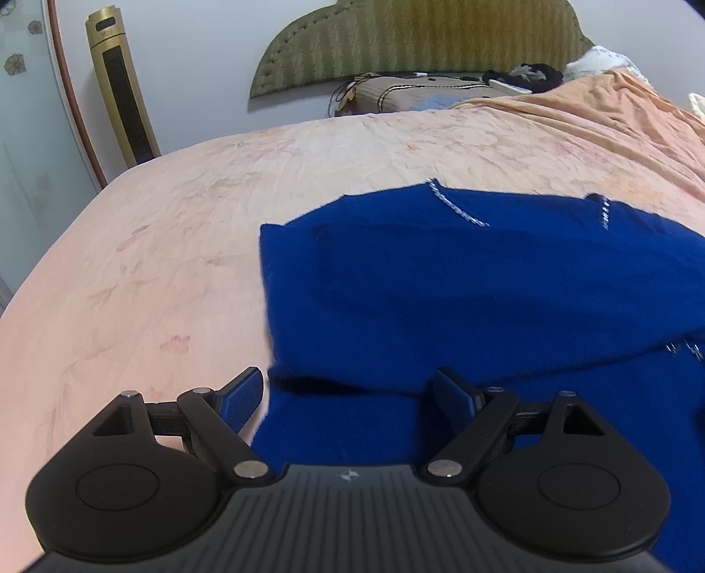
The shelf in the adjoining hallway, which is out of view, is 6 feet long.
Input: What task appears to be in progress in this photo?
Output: A piece of clothing appears to be in the process of being folded.
Input: What depth would a depth sensor at the camera report for the royal-blue knit garment at (463, 282)? Tell me briefly.
Output: 20.0 cm from the camera.
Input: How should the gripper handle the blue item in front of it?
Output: It should pinch the fabric gently at an edge and move it slowly to avoid pulling or bunching it.
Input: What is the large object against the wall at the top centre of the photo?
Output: A padded headboard
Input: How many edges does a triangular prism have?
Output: Nine edges
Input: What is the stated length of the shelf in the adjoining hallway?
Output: The shelf in the adjoining hallway is stated to be 6 feet long.
Input: Estimate the distance between the camera and the green headboard at (419, 39). Tell me briefly.
Output: The green headboard at (419, 39) sits about 106.0 cm away.
